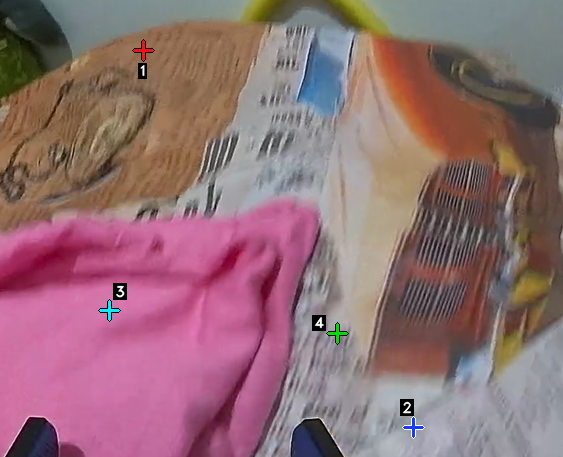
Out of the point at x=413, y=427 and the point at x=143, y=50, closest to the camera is the point at x=413, y=427.
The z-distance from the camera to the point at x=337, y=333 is 19 centimetres.
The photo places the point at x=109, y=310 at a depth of 16 centimetres.
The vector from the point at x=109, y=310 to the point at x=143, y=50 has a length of 54 centimetres.
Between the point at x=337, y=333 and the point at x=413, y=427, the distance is 5 centimetres.
